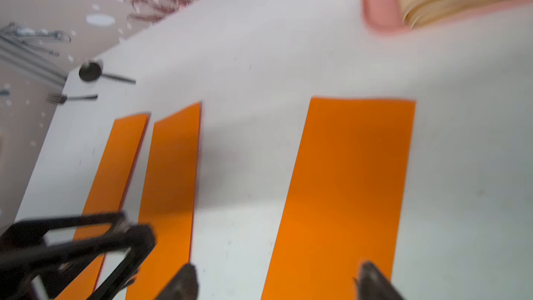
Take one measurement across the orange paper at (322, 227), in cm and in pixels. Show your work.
Actual size ≈ 10.4 cm
Edges: (281, 217), (395, 246)
Apparent size = √((395 − 281)² + (246 − 217)²) = 118 px
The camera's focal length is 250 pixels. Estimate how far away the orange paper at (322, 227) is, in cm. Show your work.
Depth = focal length × actual size ÷ apparent size = 250 × 10.4 ÷ 118 = 22.0 cm
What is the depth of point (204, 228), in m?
0.295
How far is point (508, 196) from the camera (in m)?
0.181
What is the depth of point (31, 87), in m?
0.666
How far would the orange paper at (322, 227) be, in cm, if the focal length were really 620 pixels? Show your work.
Depth = focal length × actual size ÷ apparent size = 620 × 10.4 ÷ 118 = 54.6 cm
